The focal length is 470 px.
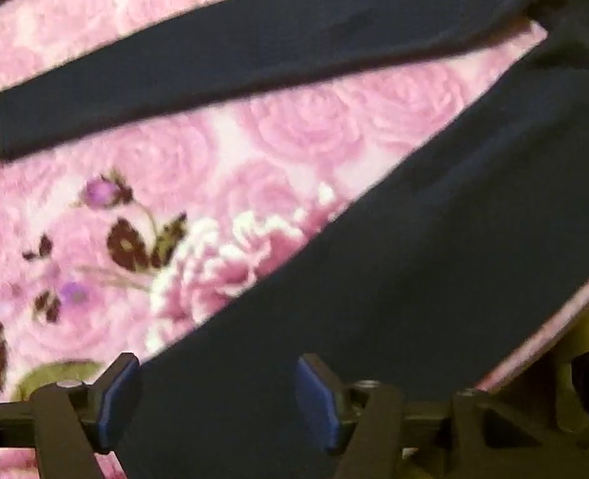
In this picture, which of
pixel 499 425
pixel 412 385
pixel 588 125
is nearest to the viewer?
pixel 499 425

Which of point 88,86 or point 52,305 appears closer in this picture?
point 52,305

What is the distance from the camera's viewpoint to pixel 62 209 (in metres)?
0.398

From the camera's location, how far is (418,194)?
384mm

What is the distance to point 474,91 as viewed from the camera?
44.8 cm

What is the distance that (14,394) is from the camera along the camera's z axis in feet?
1.049

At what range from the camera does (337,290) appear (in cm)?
35.2

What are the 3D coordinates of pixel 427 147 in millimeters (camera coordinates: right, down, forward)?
(121, -82, 405)

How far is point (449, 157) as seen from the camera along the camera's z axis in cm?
40.1

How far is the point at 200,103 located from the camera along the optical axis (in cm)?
44.5

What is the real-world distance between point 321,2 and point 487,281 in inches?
14.38

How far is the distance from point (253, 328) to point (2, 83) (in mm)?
444

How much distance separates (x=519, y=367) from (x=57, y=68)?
0.572 metres

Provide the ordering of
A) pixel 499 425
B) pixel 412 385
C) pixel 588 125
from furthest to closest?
pixel 588 125 → pixel 412 385 → pixel 499 425

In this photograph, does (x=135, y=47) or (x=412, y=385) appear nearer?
(x=412, y=385)

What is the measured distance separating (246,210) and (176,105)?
142 mm

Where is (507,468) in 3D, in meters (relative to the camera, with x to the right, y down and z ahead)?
(0.037, 0.037, 0.066)

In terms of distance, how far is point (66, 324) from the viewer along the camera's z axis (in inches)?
13.70

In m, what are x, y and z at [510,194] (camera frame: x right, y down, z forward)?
(0.194, -0.040, 0.384)

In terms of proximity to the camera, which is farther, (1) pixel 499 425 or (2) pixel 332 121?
(2) pixel 332 121

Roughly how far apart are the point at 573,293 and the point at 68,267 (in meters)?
0.442

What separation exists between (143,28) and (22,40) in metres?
0.184

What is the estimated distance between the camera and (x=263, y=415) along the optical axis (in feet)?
1.026
